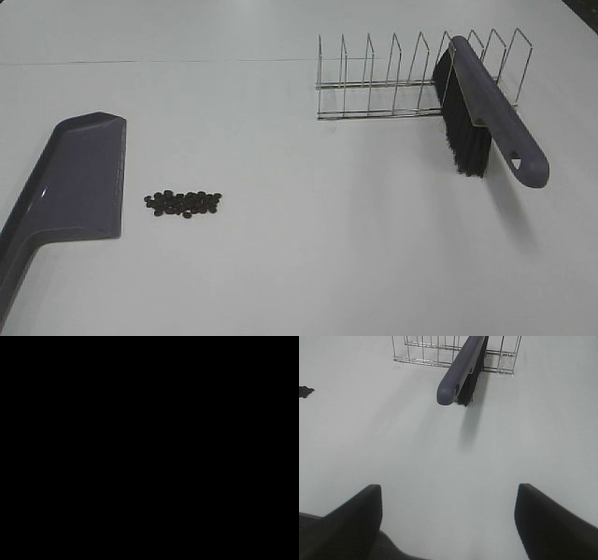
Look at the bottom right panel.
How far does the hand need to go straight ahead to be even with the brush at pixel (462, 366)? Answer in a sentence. Ignoring sideways offset, the brush at pixel (462, 366) is ahead of the fingertips along the gripper's pointing direction by 27.9cm.
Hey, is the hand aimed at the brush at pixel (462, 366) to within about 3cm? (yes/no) no
